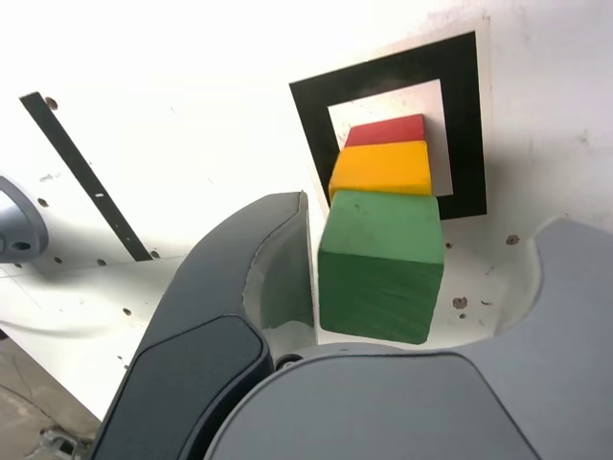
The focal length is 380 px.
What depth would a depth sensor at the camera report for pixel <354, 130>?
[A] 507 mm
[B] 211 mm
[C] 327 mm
[B]

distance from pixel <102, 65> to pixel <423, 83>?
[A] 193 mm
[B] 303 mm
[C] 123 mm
[A]

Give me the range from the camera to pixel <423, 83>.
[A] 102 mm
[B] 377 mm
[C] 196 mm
[C]

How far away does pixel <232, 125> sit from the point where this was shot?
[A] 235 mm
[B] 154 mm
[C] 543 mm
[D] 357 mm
[A]

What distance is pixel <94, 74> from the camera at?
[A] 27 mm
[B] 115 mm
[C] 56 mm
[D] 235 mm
[D]

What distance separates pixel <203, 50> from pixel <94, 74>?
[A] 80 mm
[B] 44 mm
[A]

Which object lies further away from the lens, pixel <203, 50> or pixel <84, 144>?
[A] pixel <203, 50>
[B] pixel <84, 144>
[B]

